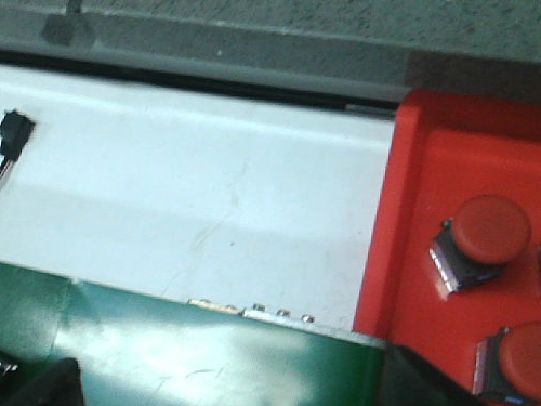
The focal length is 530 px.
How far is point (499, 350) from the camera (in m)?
0.264
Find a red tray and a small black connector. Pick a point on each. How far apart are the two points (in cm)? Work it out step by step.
Red tray: pixel (460, 146), depth ≈ 36.9 cm
Small black connector: pixel (15, 129), depth ≈ 42.5 cm
Gap across the image ≈ 32.9 cm
Depth gap = 42.5 − 36.9 = 5.6 cm
Straight-line distance = √(gap across the image² + depth gap²) = √(32.9² + 5.6²) = 33.4 cm
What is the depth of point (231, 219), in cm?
38.6
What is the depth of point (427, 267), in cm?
34.7
